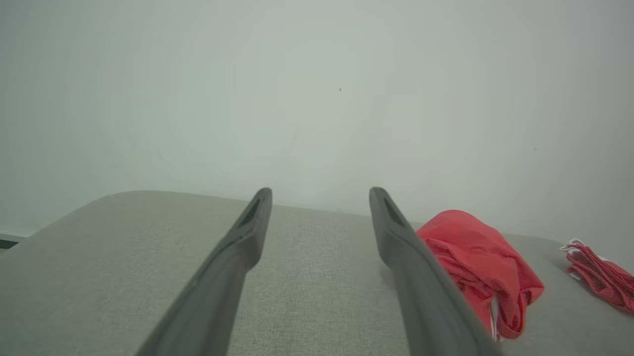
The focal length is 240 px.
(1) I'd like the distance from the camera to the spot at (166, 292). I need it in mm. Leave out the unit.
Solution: 251
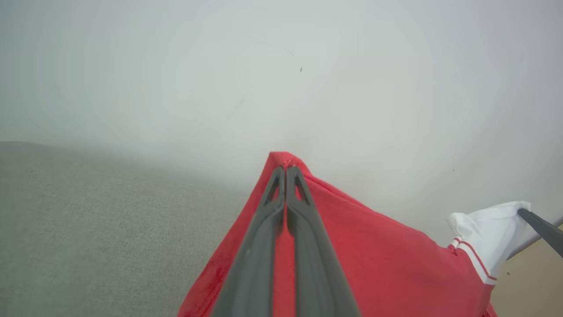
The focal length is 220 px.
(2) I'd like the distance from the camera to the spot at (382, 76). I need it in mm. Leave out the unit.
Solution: 463
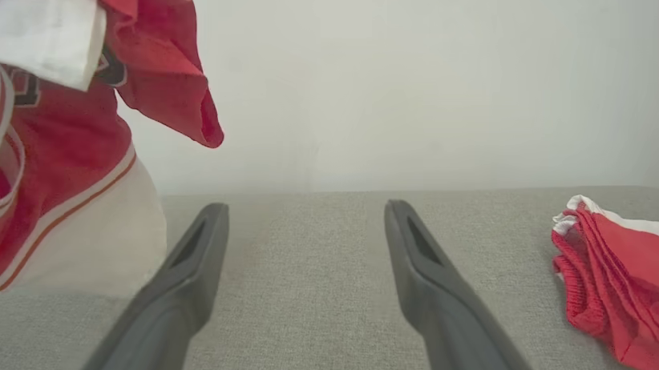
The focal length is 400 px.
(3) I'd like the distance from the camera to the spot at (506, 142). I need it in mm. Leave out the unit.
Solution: 590
